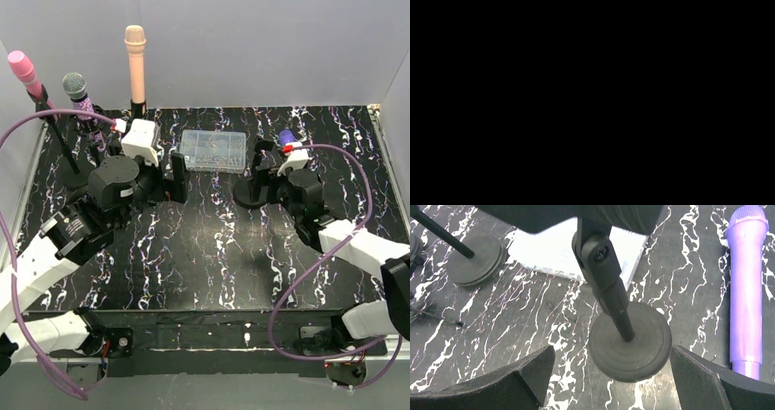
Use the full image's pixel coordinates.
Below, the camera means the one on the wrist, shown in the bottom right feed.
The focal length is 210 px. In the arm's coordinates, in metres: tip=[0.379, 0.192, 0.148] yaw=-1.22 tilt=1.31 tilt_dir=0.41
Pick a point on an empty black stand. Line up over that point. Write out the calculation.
Empty black stand: at (630, 341)
Spot straight below the gripper: (630, 378)
Offset right in the picture ≈ 0.002 m
Offset up in the picture ≈ 0.044 m
Picture right, in the arm's axes = (cos(yaw), sin(yaw)) = (cos(-1.22), sin(-1.22)) = (0.344, -0.939)
Picture up, in the arm's axes = (-sin(yaw), cos(yaw)) = (0.939, 0.344)
Move = offset right * picture right + offset up * picture up = 0.002 * (0.344, -0.939) + 0.044 * (0.939, 0.344) = (0.042, 0.013) m
Target = tip + move = (0.379, 0.192) + (0.042, 0.013) = (0.421, 0.205) m
Distance to move = sqrt(0.042^2 + 0.013^2) = 0.044 m
Lined up before moving (within 0.02 m)? 0.044 >= 0.02, so no
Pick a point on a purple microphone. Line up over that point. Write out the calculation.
Purple microphone: at (746, 291)
Spot straight below the gripper: (630, 378)
Offset right in the picture ≈ 0.145 m
Offset up in the picture ≈ 0.090 m
Picture right, in the arm's axes = (cos(yaw), sin(yaw)) = (cos(-1.22), sin(-1.22)) = (0.344, -0.939)
Picture up, in the arm's axes = (-sin(yaw), cos(yaw)) = (0.939, 0.344)
Move = offset right * picture right + offset up * picture up = 0.145 * (0.344, -0.939) + 0.090 * (0.939, 0.344) = (0.134, -0.105) m
Target = tip + move = (0.379, 0.192) + (0.134, -0.105) = (0.513, 0.087) m
Distance to move = sqrt(0.134^2 + (-0.105)^2) = 0.170 m
Lined up before moving (within 0.02 m)? 0.170 >= 0.02, so no
